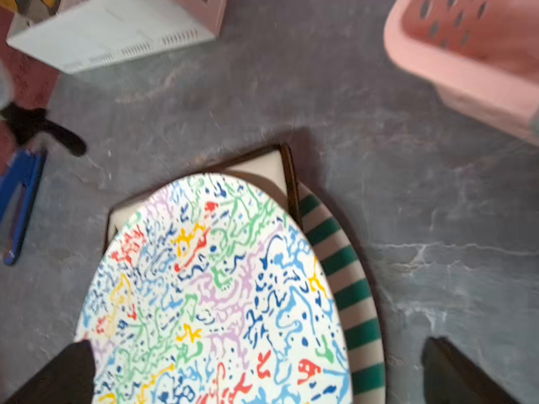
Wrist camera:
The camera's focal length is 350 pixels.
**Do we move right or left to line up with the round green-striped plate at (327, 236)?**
Right.

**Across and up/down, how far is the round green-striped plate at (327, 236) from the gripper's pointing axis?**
Right by 46 mm, down by 53 mm.

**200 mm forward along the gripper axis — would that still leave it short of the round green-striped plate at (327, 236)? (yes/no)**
No.

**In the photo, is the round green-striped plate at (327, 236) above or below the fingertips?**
Above.

